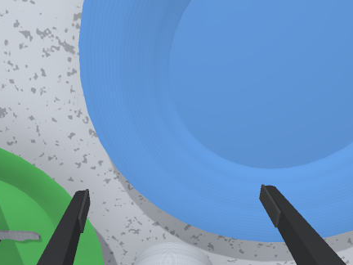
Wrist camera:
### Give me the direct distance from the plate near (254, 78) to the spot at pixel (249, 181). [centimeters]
It's about 5.6 cm.

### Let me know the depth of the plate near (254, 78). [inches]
Roughly 6.0 in.

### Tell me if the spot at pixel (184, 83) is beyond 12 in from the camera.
No

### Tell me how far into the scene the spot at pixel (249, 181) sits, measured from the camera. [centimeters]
Close to 17.1 cm.

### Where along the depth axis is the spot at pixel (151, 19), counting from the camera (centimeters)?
Maybe 13.6 cm.

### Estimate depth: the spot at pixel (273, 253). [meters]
Looks like 0.201 m.

